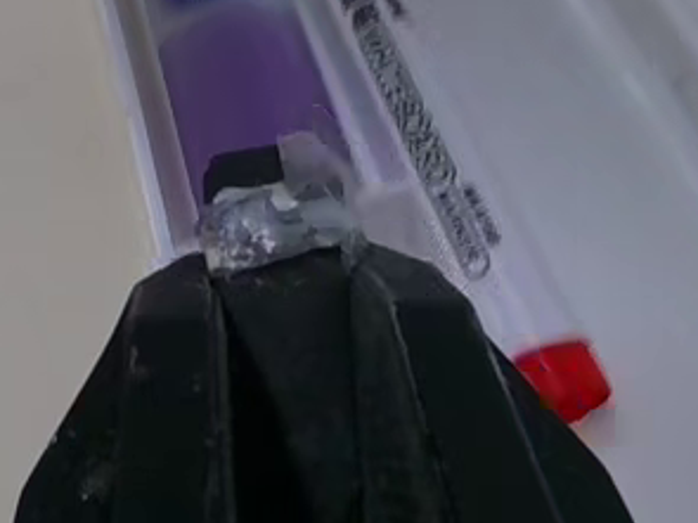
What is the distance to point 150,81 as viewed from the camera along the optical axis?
16.9cm

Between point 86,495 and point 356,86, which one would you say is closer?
point 86,495

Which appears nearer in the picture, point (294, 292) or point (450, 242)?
point (294, 292)

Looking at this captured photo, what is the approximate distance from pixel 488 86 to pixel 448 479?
116 millimetres

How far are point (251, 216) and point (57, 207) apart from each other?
77 millimetres

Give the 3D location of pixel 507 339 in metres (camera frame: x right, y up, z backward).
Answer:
(0.022, -0.011, -0.142)

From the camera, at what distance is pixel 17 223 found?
0.158 m

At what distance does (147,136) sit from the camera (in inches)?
6.40

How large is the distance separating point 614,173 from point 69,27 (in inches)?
4.13

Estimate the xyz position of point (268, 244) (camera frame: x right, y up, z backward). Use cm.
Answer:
(-0.8, 0.2, -9.3)

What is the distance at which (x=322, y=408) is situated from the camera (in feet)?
0.270

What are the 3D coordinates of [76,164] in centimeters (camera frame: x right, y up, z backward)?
(-4.9, 1.7, -16.4)

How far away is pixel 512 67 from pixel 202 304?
0.109m

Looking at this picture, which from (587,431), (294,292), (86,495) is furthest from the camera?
(587,431)

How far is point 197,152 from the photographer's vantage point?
0.501 feet

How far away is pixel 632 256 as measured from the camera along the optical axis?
0.155 metres

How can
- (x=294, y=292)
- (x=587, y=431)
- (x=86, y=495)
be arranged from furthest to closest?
(x=587, y=431) > (x=294, y=292) > (x=86, y=495)

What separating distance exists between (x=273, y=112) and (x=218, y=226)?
0.200ft

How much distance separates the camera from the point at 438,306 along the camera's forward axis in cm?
7.9

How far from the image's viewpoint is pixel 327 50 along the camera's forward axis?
0.169 meters

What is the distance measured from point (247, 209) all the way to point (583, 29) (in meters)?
0.103

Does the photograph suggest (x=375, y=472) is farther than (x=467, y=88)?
No

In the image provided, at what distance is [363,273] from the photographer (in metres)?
0.087
